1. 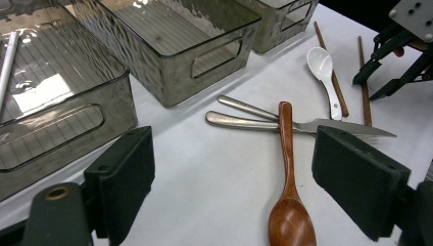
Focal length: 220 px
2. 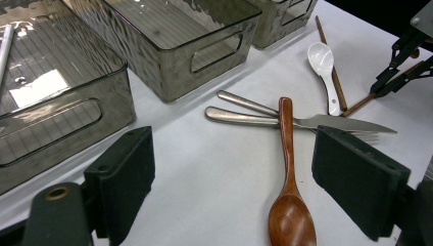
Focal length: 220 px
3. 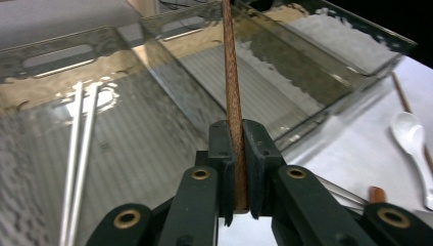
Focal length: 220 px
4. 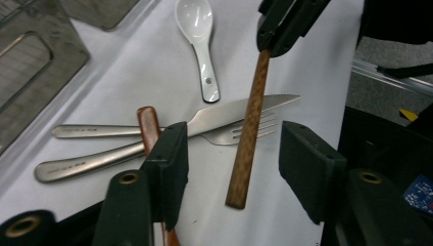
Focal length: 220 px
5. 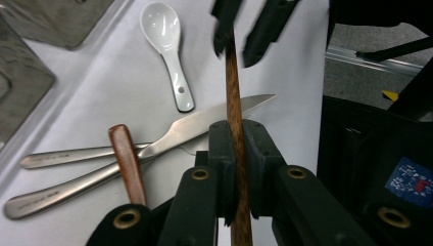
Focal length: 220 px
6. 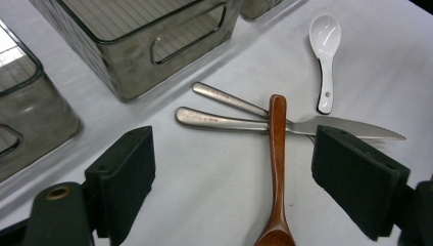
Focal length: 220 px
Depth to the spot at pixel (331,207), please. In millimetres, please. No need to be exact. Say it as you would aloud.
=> One hundred ninety-nine millimetres
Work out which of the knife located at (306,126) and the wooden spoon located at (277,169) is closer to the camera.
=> The wooden spoon
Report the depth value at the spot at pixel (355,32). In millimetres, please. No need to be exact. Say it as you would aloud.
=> Three hundred thirteen millimetres
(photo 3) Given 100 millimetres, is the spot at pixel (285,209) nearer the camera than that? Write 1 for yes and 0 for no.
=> 1
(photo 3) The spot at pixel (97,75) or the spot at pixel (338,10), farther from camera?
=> The spot at pixel (338,10)
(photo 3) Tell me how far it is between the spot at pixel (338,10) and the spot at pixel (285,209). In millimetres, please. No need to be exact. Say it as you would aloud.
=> Four hundred fifty-nine millimetres
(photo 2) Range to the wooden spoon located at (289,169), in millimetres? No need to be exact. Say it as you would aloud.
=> Two hundred nineteen millimetres
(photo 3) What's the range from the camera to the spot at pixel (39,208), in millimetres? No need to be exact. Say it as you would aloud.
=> Two hundred twelve millimetres
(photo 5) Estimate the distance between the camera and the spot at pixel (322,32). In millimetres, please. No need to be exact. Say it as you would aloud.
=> Two hundred seventy-three millimetres
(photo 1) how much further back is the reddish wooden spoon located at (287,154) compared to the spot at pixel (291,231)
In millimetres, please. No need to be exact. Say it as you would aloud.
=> Forty-seven millimetres
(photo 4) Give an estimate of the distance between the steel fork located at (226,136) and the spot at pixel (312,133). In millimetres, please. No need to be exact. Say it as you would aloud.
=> One hundred fifteen millimetres
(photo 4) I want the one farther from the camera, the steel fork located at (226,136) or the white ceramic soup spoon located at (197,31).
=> The white ceramic soup spoon
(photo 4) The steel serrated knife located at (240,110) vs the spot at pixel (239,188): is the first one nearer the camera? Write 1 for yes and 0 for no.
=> 0
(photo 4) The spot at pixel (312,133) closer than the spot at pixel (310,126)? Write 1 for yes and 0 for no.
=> 1
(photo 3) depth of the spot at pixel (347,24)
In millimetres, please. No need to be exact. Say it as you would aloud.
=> Four hundred one millimetres
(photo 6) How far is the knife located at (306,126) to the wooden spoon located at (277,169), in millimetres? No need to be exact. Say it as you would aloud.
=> Sixty-one millimetres
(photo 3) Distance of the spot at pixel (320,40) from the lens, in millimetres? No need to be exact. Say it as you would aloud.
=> Four hundred fifty-four millimetres
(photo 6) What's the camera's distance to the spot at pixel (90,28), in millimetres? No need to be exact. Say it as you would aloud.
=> Two hundred thirty-two millimetres
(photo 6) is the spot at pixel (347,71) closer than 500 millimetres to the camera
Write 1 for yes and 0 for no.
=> 1
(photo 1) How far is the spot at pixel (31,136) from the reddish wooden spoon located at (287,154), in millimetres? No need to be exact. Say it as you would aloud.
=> Two hundred sixty-four millimetres
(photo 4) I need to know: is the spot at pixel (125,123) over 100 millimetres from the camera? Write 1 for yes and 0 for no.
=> 1
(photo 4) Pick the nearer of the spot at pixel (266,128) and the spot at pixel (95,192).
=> The spot at pixel (95,192)
